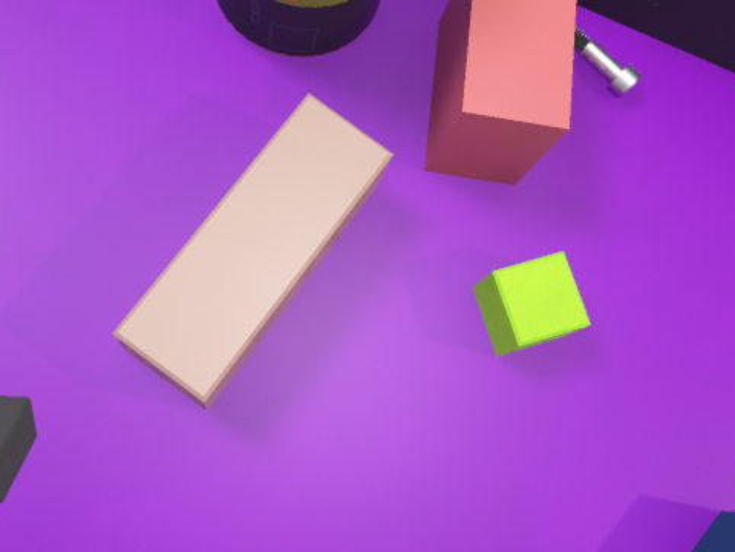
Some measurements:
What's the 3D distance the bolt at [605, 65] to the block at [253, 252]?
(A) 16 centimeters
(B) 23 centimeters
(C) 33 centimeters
(A) 16 centimeters

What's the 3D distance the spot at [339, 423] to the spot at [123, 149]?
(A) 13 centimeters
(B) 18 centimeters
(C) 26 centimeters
(A) 13 centimeters

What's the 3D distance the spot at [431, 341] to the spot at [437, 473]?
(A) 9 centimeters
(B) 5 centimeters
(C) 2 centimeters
(B) 5 centimeters

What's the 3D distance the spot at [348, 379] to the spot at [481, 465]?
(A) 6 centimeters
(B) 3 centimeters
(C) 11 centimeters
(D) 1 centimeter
(A) 6 centimeters

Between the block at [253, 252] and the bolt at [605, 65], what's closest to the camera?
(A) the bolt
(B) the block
(B) the block

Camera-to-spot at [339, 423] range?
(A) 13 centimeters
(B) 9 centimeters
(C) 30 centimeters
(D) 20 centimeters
(C) 30 centimeters

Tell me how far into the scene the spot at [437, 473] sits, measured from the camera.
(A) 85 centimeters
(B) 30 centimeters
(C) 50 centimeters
(B) 30 centimeters

